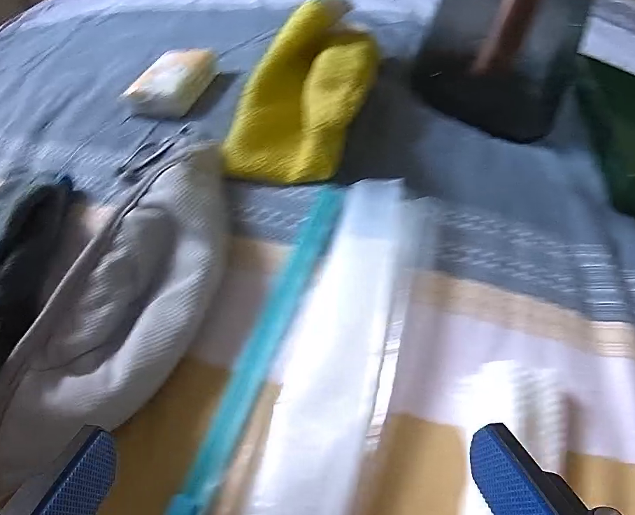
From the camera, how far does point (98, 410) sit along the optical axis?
0.576ft

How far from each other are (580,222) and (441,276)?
0.135 meters

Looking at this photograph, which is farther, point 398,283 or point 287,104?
point 287,104

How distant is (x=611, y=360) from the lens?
0.711ft

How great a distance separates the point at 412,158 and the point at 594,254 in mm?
152

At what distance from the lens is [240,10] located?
1.788ft

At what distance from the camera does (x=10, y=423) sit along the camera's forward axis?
0.527ft

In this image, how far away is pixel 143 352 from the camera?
0.197 m

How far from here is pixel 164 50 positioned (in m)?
0.464

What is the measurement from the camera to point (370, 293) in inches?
9.61

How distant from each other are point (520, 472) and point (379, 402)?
0.416 ft

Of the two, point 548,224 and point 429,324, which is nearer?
point 429,324

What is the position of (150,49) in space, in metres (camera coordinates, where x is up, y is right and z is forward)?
(0.262, -0.199, 0.470)

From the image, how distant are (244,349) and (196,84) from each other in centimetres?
26.3

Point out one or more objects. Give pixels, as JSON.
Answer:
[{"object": "dark towel", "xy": [8, 239]}, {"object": "clear zip bag", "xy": [337, 386]}, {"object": "tall dark jar", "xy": [519, 1]}]

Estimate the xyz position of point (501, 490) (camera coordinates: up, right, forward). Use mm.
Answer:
(-54, 45, 88)

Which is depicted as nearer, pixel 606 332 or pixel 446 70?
pixel 606 332

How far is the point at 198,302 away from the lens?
22.3 cm
